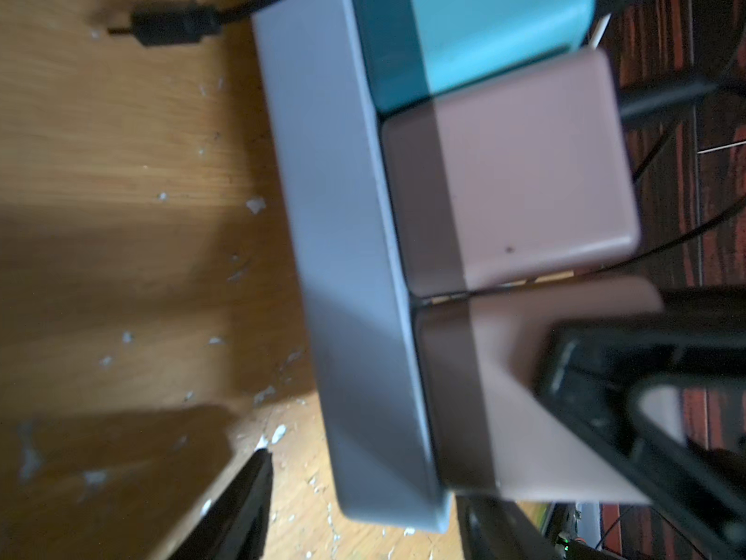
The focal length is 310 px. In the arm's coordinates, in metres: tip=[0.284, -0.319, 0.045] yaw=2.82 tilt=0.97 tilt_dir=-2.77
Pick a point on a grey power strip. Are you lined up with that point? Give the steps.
Grey power strip: pixel (348, 291)
Going straight down, the gripper lands at: (288, 432)
Gap right in the image ≈ -0.020 m, ignoring height (the point only appears right of the landing spot because of the viewpoint)
Gap up in the image ≈ 0.047 m
Image right, in the arm's axes = (cos(yaw), sin(yaw)) = (cos(2.82), sin(2.82)) = (-0.949, 0.316)
Image up, in the arm's axes = (-sin(yaw), cos(yaw)) = (-0.316, -0.949)
Move = gap right × image right + gap up × image up = -0.020 × (-0.949, 0.316) + 0.047 × (-0.316, -0.949) = (0.004, -0.051) m
Target = tip + move = (0.284, -0.319) + (0.004, -0.051) = (0.288, -0.370) m
Distance to move = √(0.004² + (-0.051)²) = 0.051 m
Lined up (within 0.02 m)? 0.051 ≥ 0.02, so no
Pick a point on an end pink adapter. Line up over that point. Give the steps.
End pink adapter: pixel (518, 430)
Going straight down, the gripper lands at: (288, 432)
Gap right in the image ≈ -0.001 m
Gap up in the image ≈ 0.019 m
Image right, in the arm's axes = (cos(yaw), sin(yaw)) = (cos(2.82), sin(2.82)) = (-0.949, 0.316)
Image up, in the arm's axes = (-sin(yaw), cos(yaw)) = (-0.316, -0.949)
Move = gap right × image right + gap up × image up = -0.001 × (-0.949, 0.316) + 0.019 × (-0.316, -0.949) = (-0.005, -0.018) m
Target = tip + move = (0.284, -0.319) + (-0.005, -0.018) = (0.279, -0.337) m
Distance to move = √((-0.005)² + (-0.018)²) = 0.019 m
Lined up before moving (within 0.02 m)? 0.019 < 0.02, so yes
